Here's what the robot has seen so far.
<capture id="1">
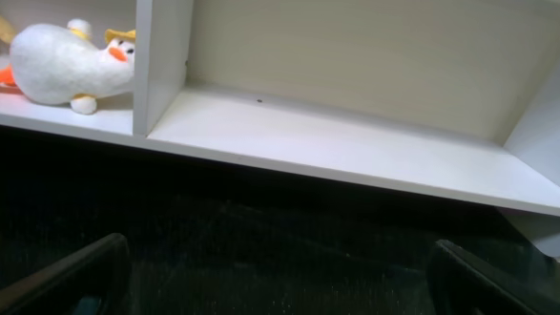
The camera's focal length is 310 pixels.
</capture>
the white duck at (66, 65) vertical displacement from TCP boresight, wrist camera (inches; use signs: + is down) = -0.2
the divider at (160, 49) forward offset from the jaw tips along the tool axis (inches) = 8.8
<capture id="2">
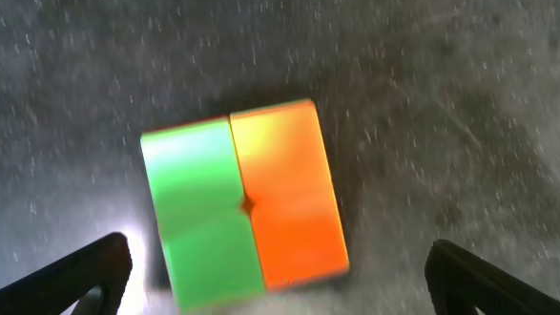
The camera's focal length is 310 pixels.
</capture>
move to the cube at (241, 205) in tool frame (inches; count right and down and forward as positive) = -0.5, -0.2, +0.5
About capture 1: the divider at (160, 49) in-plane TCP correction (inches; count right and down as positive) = -4.5, -0.6
